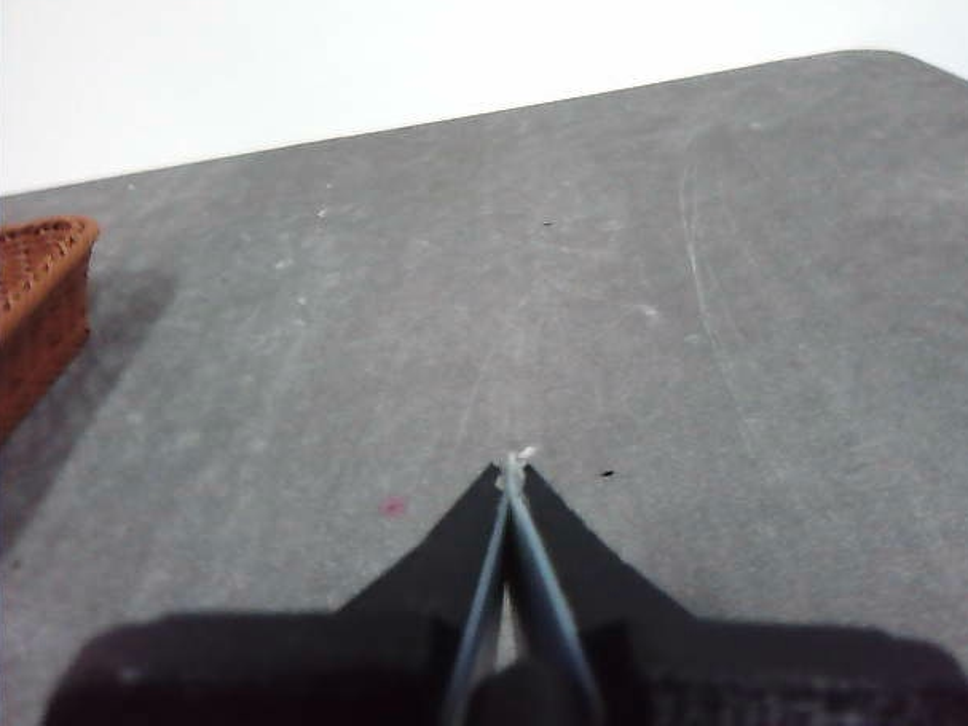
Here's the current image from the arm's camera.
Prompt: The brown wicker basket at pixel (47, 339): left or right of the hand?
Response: In the photo, the brown wicker basket is found to the left of the gripper.

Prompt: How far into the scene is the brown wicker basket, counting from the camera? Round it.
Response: The brown wicker basket has a depth from the camera of 39 cm.

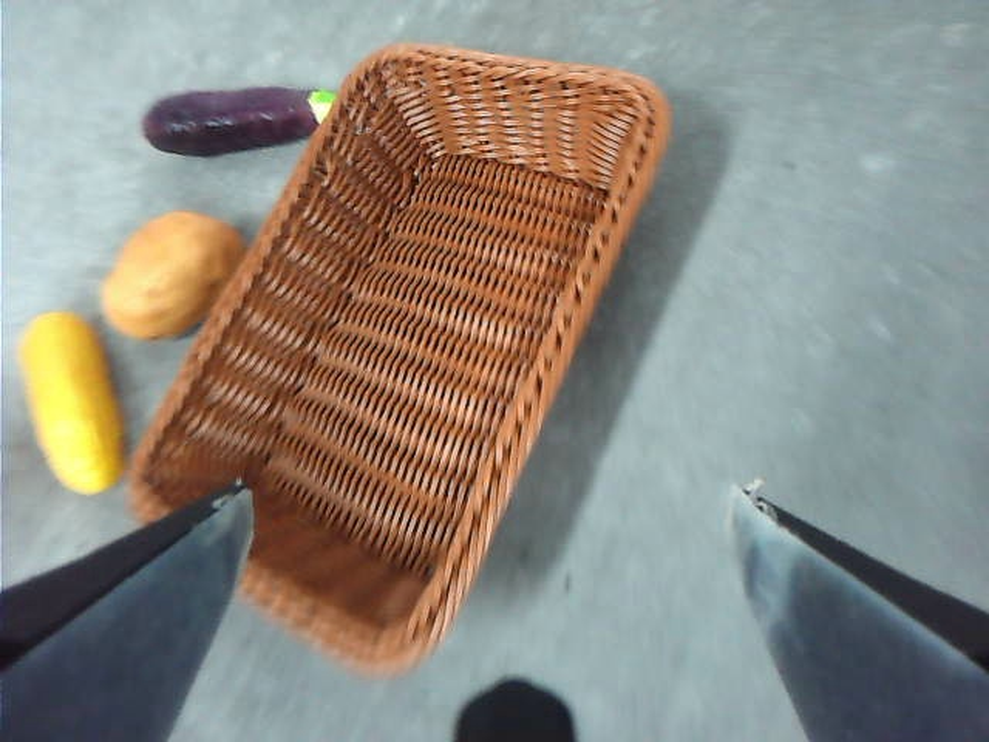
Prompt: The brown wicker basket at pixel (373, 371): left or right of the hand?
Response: In the photo, the brown wicker basket is found to the left of the gripper.

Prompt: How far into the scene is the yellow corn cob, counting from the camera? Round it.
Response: The yellow corn cob has a depth from the camera of 42 cm.

